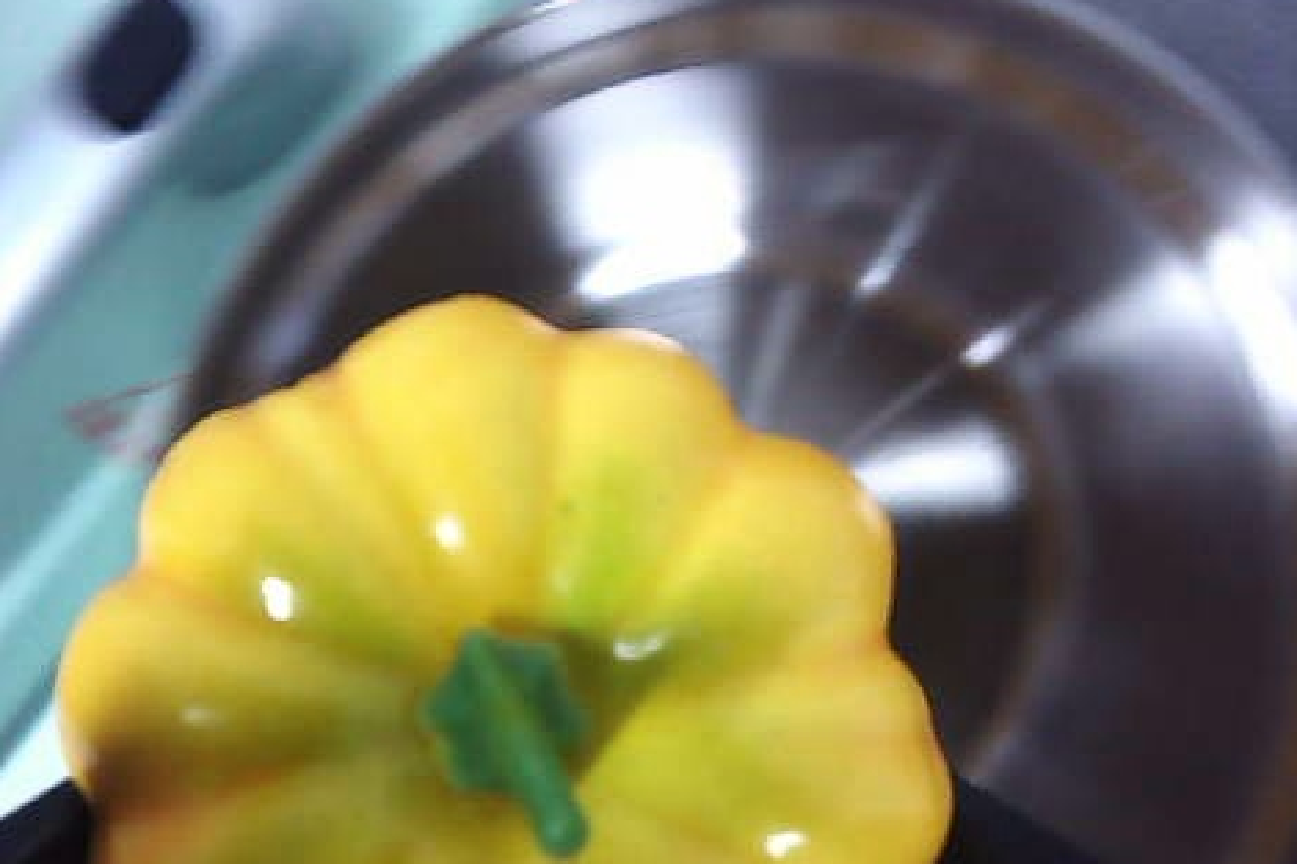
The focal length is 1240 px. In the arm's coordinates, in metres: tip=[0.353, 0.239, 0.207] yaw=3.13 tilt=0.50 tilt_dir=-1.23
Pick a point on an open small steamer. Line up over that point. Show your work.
Open small steamer: at (1088, 401)
Spot straight below the gripper: (512, 805)
Offset right in the picture ≈ 0.072 m
Offset up in the picture ≈ 0.052 m
Picture right, in the arm's axes = (cos(yaw), sin(yaw)) = (cos(3.13), sin(3.13)) = (-1.000, 0.012)
Picture up, in the arm's axes = (-sin(yaw), cos(yaw)) = (-0.012, -1.000)
Move = offset right × picture right + offset up × picture up = 0.072 × (-1.000, 0.012) + 0.052 × (-0.012, -1.000) = (-0.073, -0.051) m
New position = tip + move = (0.353, 0.239) + (-0.073, -0.051) = (0.280, 0.188) m
Length of the move = √((-0.073)² + (-0.051)²) = 0.089 m
Lined up to begin with (within 0.02 m)? 0.089 ≥ 0.02, so no
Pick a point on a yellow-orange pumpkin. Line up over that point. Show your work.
Yellow-orange pumpkin: at (509, 730)
Spot straight below the gripper: (512, 805)
Offset right in the picture ≈ 0.007 m
Offset up in the picture ≈ 0.011 m
Picture right, in the arm's axes = (cos(yaw), sin(yaw)) = (cos(3.13), sin(3.13)) = (-1.000, 0.012)
Picture up, in the arm's axes = (-sin(yaw), cos(yaw)) = (-0.012, -1.000)
Move = offset right × picture right + offset up × picture up = 0.007 × (-1.000, 0.012) + 0.011 × (-0.012, -1.000) = (-0.007, -0.011) m
New position = tip + move = (0.353, 0.239) + (-0.007, -0.011) = (0.346, 0.228) m
Length of the move = √((-0.007)² + (-0.011)²) = 0.013 m
Lined up to begin with (within 0.02 m)? 0.013 < 0.02, so yes
